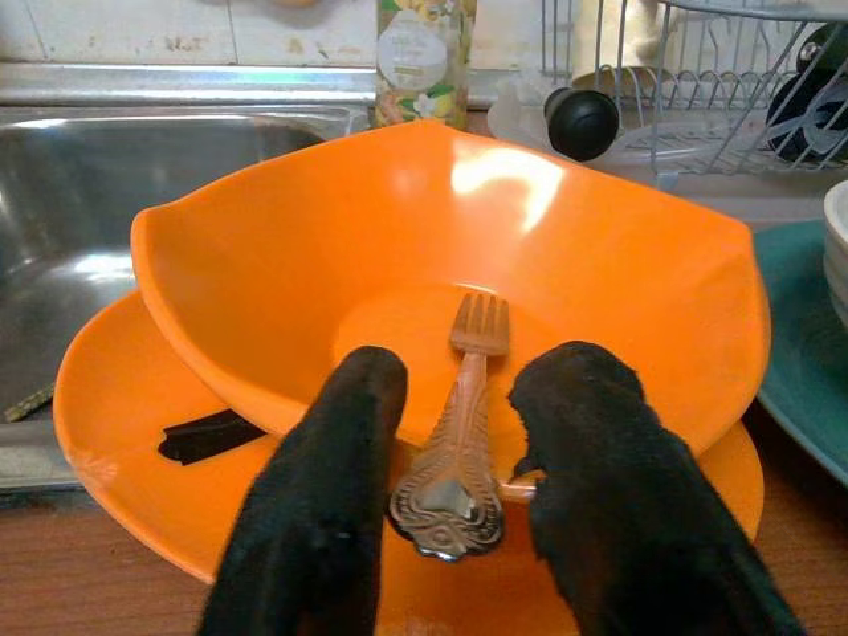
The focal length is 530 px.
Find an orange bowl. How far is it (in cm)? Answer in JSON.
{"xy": [331, 248], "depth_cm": 22.7}
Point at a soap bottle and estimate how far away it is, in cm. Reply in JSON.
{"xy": [422, 33], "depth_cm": 42.1}
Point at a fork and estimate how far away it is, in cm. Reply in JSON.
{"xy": [445, 509], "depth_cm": 9.3}
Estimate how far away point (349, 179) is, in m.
0.238
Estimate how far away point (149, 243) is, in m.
0.161
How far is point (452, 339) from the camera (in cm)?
20.8
